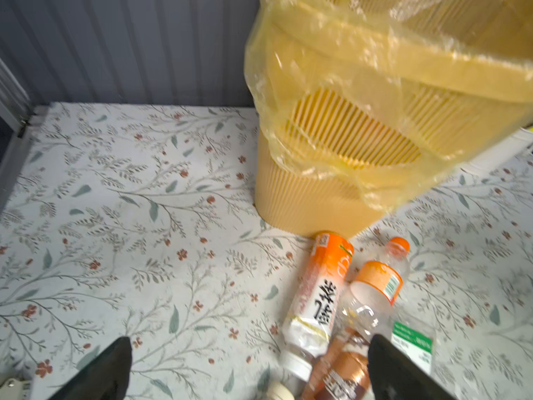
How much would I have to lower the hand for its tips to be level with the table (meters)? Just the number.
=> 0.264
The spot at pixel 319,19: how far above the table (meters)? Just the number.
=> 0.301
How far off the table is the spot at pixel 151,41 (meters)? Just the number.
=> 0.113
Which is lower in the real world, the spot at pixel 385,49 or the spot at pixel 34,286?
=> spot at pixel 34,286
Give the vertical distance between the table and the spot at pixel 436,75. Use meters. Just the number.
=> 0.291
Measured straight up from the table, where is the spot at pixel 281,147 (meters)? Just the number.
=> 0.206
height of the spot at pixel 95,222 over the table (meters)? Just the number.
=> 0.000
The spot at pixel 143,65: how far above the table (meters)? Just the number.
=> 0.070
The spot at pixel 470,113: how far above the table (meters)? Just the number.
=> 0.272
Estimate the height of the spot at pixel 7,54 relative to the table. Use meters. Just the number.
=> 0.081
